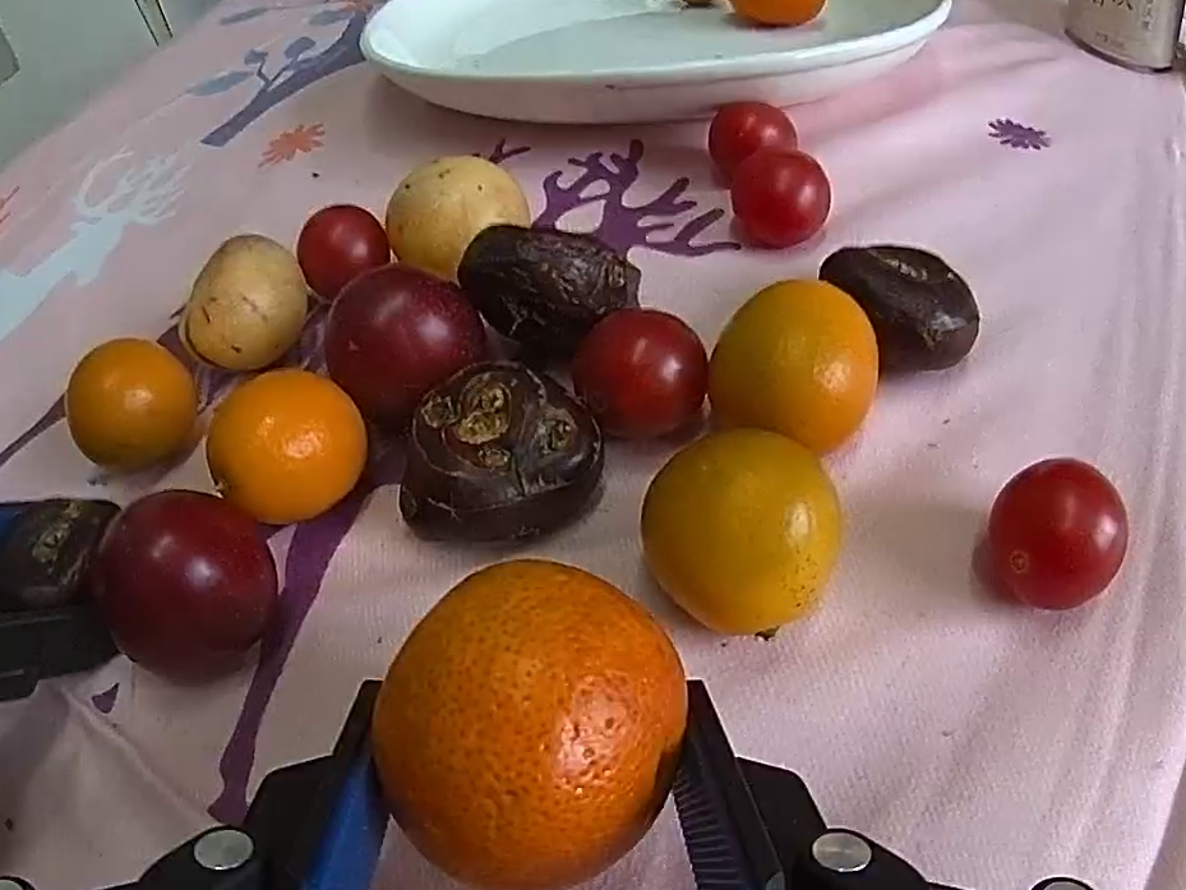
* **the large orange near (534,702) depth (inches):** 3.6
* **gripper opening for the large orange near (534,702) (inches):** 1.5
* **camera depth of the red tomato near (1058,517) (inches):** 4.8
